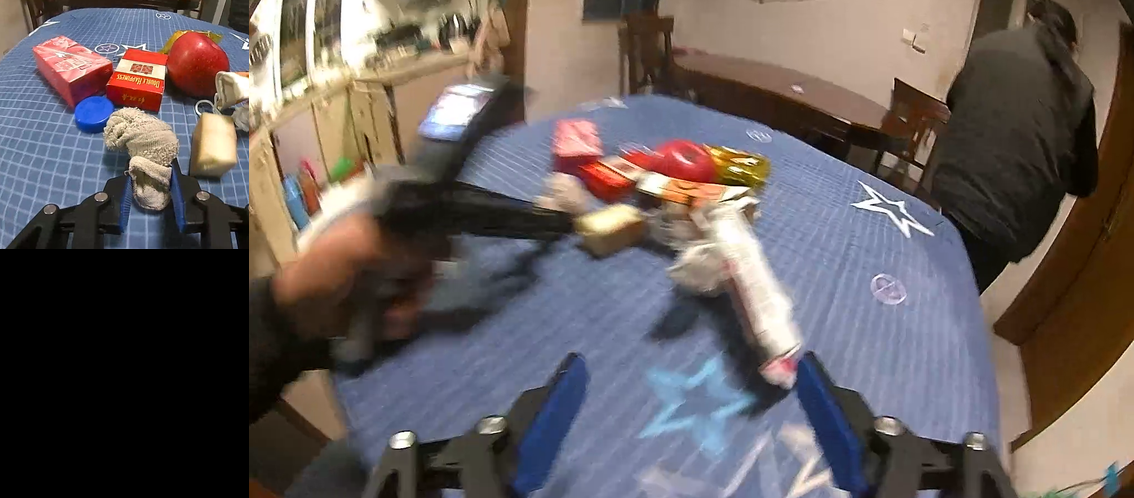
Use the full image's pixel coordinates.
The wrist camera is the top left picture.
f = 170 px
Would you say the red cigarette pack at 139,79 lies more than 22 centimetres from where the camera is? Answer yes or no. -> No
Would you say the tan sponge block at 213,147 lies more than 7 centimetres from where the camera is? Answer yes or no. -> Yes
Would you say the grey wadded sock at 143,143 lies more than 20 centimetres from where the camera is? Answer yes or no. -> No
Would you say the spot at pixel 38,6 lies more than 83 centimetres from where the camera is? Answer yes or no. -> Yes
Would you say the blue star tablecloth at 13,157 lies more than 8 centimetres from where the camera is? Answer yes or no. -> Yes
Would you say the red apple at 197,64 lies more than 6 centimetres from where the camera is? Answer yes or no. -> Yes
